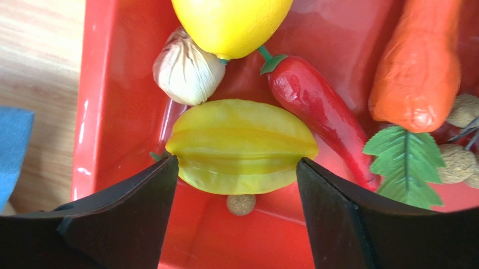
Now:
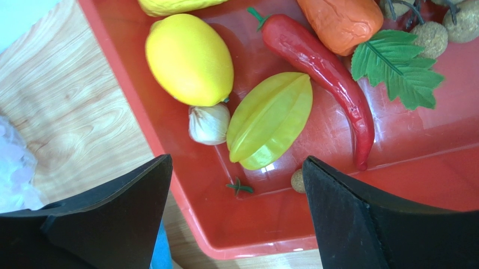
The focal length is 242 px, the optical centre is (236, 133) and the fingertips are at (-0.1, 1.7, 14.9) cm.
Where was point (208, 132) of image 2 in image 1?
[189, 83]
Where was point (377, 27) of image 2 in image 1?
[433, 127]
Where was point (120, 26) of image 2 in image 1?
out of view
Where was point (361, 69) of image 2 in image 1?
[378, 148]
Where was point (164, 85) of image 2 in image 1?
out of view
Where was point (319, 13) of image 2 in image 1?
[406, 63]
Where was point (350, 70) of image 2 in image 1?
[369, 139]
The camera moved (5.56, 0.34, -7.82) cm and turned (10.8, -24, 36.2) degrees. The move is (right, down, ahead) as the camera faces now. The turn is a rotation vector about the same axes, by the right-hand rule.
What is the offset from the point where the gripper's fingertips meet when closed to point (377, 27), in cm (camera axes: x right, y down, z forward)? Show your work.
Same point in image 1: (433, 127)
Lens distortion: small
Without the rotation = (433, 127) rotated by (-10.8, 24, -36.2) degrees = (616, -43)
Shift in x = 616 - 377 = 239 px
Pixels from centre = 616 - 236 = 380 px
Depth = (focal length × move right - pixels from centre × move ahead) / shift = (242 × 5.56 - 380 × (-7.82)) / 239 = (1345.52 - (-2971.6)) / 239 = 4317.12 / 239 = 18.1 cm
Right of the camera ≈ 10.7 cm
Down from the camera ≈ -8.1 cm
From the fingertips = (right, down, depth) - fingertips = (10.7, -8.1, 18.1) - (-0.1, 1.7, 14.9) = (10.8, -9.8, 3.2) cm
Would the fingertips close on that exact spot? no
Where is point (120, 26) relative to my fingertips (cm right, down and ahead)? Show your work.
Same point in image 1: out of view, so can't triangulate
Depth by eye ≈ 20.4 cm
Right of the camera ≈ -9.9 cm
Down from the camera ≈ -9.2 cm
From the fingertips = (right, down, depth) - fingertips = (-9.9, -9.2, 20.4) - (-0.1, 1.7, 14.9) = (-9.8, -10.9, 5.5) cm
Would the fingertips close on that exact spot? no
